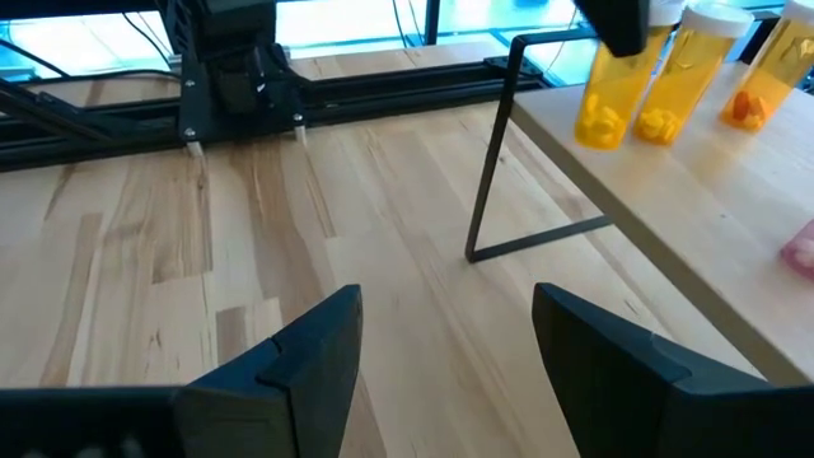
Aiming the tool tip at the yellow bottle at <784, 61> without moving forward requires 18 cm to the right and 6 cm up.
The sideways and vertical offset from the gripper's axis to the white cap at <719, 19> is 12 cm to the right and 8 cm up.
In the eye-in-hand camera, the up/down gap between the gripper's aim and the orange-yellow medicine bottle at <620, 74> is 6 cm up.
The approach-axis offset between the TCP and the orange-yellow medicine bottle at <620, 74> is 9 cm.
The approach-axis offset between the TCP and the white cap at <719, 19> is 9 cm.
